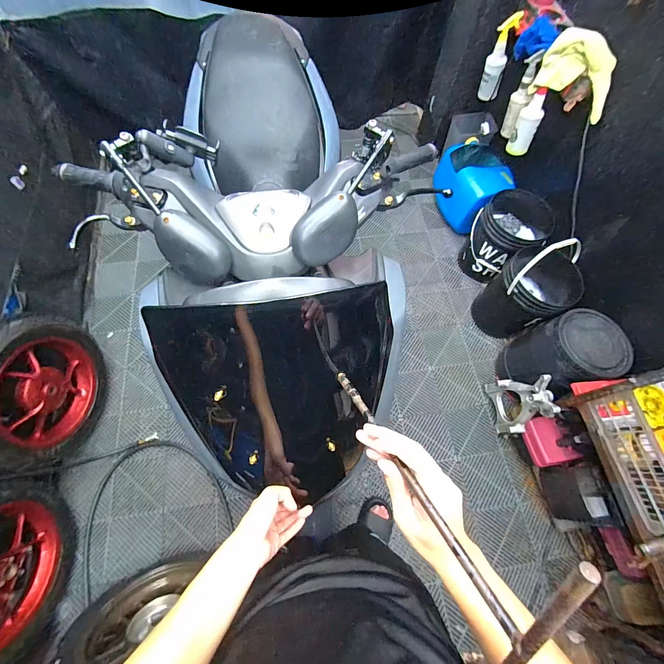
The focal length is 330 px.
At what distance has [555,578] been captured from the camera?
1182mm

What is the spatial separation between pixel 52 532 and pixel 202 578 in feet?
3.844

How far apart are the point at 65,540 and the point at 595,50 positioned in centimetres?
246.9

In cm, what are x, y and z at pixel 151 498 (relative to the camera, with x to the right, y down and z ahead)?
(-70.0, 64.1, 128.6)

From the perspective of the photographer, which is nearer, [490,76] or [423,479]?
[423,479]

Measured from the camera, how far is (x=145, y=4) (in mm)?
1509

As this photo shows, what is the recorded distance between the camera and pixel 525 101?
1.251 metres

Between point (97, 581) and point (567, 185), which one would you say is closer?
point (97, 581)

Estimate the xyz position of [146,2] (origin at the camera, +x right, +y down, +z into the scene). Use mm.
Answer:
(-870, -1547, 1507)

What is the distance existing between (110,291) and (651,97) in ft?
7.230

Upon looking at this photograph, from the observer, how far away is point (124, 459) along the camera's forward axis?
1.318 metres

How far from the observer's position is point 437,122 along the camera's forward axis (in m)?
1.804

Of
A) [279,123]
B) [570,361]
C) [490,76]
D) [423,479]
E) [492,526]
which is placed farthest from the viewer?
[490,76]

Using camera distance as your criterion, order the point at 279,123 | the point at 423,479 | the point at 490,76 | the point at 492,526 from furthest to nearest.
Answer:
the point at 490,76 > the point at 492,526 > the point at 279,123 > the point at 423,479

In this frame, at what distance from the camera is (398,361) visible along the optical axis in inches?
58.93

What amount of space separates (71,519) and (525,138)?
7.391 ft

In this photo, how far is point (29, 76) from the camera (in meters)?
1.324

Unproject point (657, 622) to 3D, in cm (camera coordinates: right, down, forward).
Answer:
(95.8, 85.0, 97.0)

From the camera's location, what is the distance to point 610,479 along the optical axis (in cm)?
98.9

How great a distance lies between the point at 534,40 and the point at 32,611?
2625 mm

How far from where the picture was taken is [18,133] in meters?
1.224

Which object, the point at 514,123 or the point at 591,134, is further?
the point at 514,123

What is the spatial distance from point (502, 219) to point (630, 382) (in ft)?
3.294
